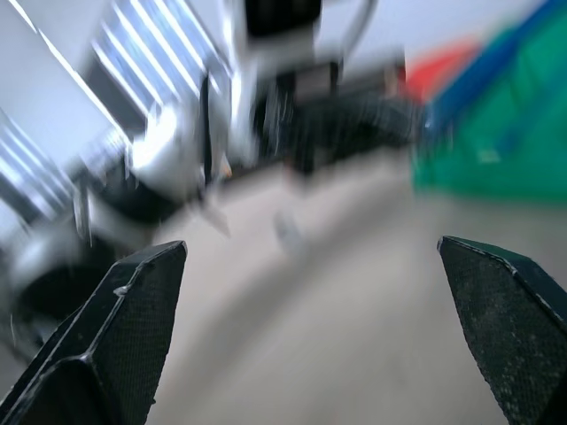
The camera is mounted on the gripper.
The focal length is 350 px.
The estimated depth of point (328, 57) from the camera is 16.5 cm.
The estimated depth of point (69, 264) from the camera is 24.3 cm.
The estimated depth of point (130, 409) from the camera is 6.6 cm.
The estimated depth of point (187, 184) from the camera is 26.3 cm.
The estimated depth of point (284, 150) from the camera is 16.9 cm.
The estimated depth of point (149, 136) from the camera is 25.4 cm.
